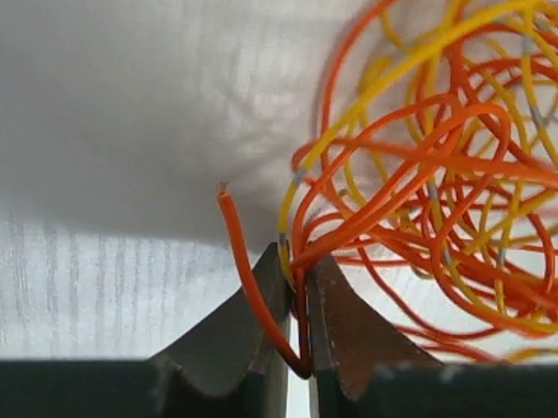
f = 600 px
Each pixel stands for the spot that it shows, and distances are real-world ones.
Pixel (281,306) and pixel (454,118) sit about 0.058 m from each other.
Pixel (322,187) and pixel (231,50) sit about 0.038 m from each other.
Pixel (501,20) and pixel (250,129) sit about 0.060 m from each other.
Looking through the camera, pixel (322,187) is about 0.136 m away.
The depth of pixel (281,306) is 0.107 m.
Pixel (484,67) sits 0.134 m from the camera.
